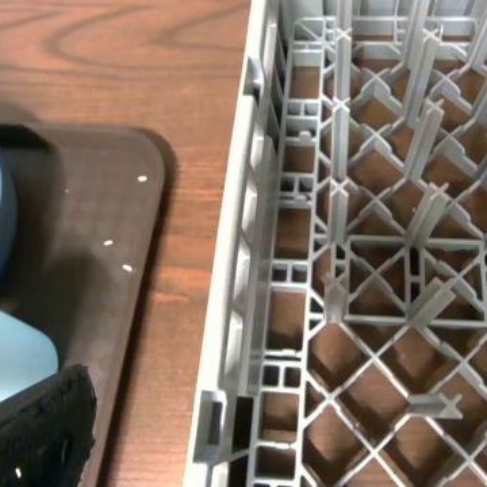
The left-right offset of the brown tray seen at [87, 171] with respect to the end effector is 17.3 cm to the left.
